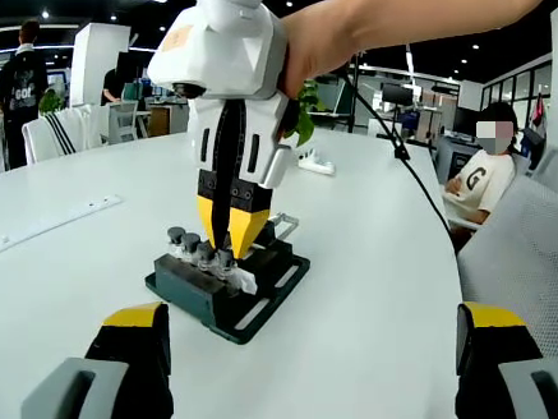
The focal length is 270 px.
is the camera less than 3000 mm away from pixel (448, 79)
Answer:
no
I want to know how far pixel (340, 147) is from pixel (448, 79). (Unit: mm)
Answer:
5637 mm
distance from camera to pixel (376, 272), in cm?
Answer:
32.4 cm
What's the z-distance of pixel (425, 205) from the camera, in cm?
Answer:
58.0 cm
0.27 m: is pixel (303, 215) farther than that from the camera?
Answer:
yes
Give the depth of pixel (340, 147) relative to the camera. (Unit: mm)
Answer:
1161 mm
